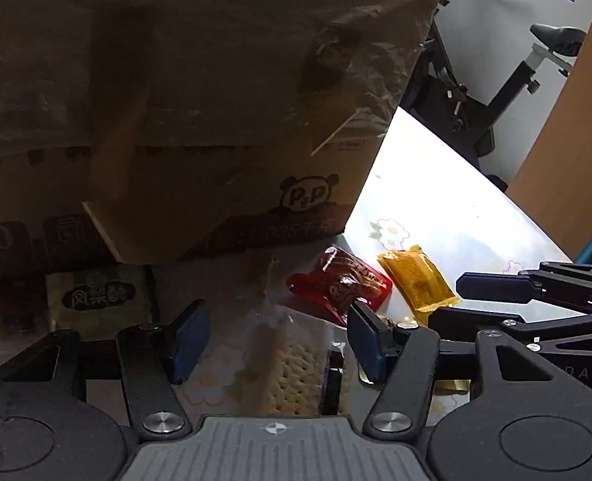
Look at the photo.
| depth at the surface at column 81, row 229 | 19.4 centimeters |
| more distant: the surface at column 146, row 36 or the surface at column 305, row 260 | the surface at column 305, row 260 |
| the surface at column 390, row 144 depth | 48.9 centimeters |
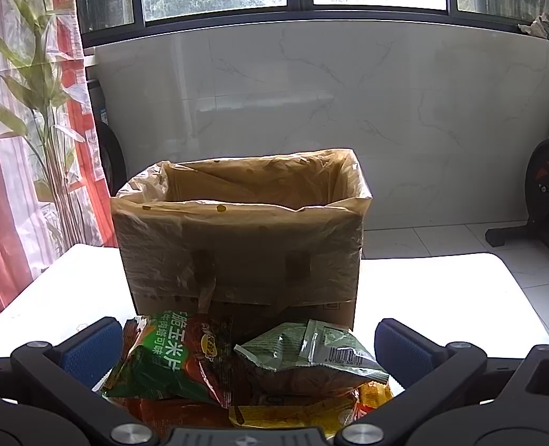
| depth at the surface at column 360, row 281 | 67.3 centimeters |
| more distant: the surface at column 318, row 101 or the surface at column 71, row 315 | the surface at column 318, row 101 |
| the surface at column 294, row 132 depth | 167.1 centimeters |
